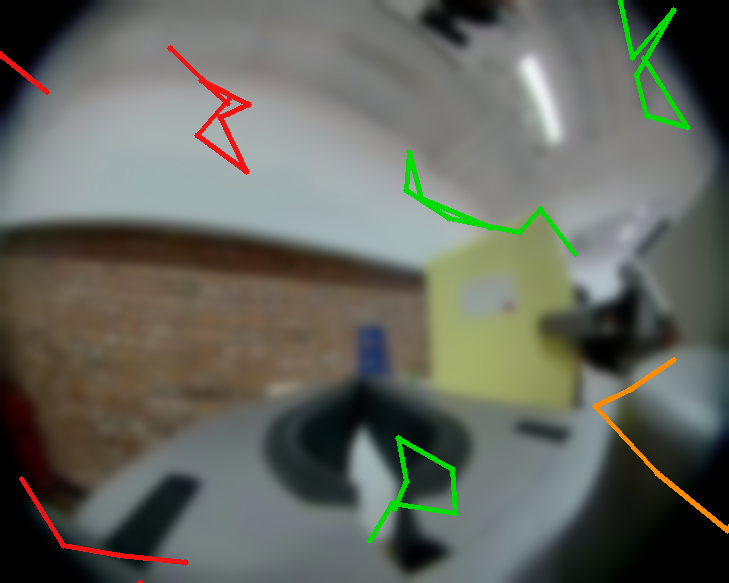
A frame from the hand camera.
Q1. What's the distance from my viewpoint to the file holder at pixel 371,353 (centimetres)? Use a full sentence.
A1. As far as I can tell, the file holder at pixel 371,353 is 62.0 cm from the camera.

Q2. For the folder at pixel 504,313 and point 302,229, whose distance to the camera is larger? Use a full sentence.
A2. For the folder at pixel 504,313 versus point 302,229, the deeper object is point 302,229.

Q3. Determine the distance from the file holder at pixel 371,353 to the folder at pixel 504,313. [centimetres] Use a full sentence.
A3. The vector from the file holder at pixel 371,353 to the folder at pixel 504,313 has a length of 49.8 cm.

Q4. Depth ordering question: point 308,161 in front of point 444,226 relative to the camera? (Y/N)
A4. Y

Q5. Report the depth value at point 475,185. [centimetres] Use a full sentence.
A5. The camera's distance to point 475,185 comes out to 223.9 cm.

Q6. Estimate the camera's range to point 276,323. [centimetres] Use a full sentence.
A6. The depth of point 276,323 is 68.8 cm.

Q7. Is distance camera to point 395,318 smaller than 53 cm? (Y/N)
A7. N

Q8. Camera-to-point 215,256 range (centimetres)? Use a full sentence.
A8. The distance from the camera to point 215,256 is 59.5 cm.

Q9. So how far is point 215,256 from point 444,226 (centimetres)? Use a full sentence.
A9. A straight line from point 215,256 to point 444,226 would be 172.2 cm long.

